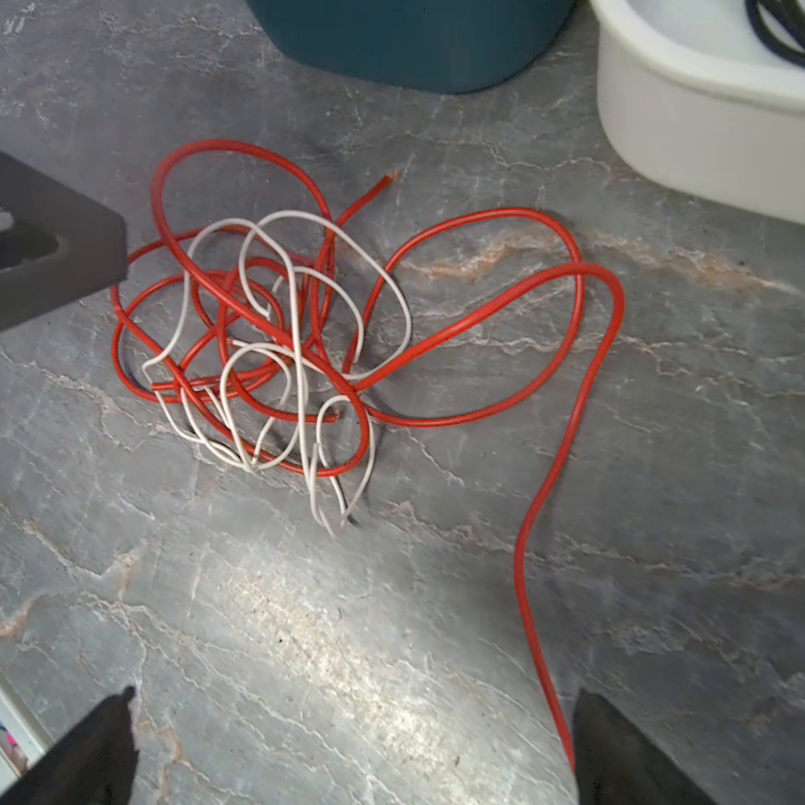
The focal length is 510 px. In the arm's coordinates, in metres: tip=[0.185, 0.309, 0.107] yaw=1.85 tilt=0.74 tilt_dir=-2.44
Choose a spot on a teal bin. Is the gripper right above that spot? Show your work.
Teal bin: at (431, 45)
Spot straight below the gripper: (437, 634)
Gap right in the picture ≈ 0.011 m
Gap up in the picture ≈ 0.195 m
Picture right, in the arm's axes = (cos(yaw), sin(yaw)) = (cos(1.85), sin(1.85)) = (-0.276, 0.961)
Picture up, in the arm's axes = (-sin(yaw), cos(yaw)) = (-0.961, -0.276)
Move = gap right · picture right + gap up · picture up = 0.011 · (-0.276, 0.961) + 0.195 · (-0.961, -0.276) = (-0.190, -0.043) m
New position = tip + move = (0.185, 0.309) + (-0.190, -0.043) = (-0.005, 0.266) m
Length of the move = √((-0.190)² + (-0.043)²) = 0.195 m
Lined up (within 0.02 m)? 0.195 ≥ 0.02, so no
